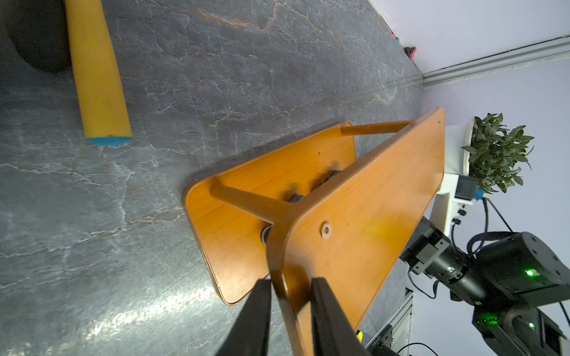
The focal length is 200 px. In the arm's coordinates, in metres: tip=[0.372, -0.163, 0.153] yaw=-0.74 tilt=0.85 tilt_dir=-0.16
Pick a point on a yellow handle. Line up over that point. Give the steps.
Yellow handle: pixel (93, 61)
Going straight down, the gripper lands at: (287, 288)
Gap right in the image: about -0.063 m
Gap up in the image: about 0.118 m
Image right, in the arm's axes = (cos(yaw), sin(yaw)) = (cos(-0.74), sin(-0.74)) = (0.738, -0.674)
Image up, in the arm's axes = (-sin(yaw), cos(yaw)) = (0.674, 0.738)
Move = gap right * image right + gap up * image up = -0.063 * (0.738, -0.674) + 0.118 * (0.674, 0.738) = (0.033, 0.130) m
Target = tip + move = (0.372, -0.163) + (0.033, 0.130) = (0.405, -0.033) m
Length of the move = sqrt(0.033^2 + 0.130^2) = 0.134 m
Lined up already (within 0.02 m)? 0.134 >= 0.02, so no
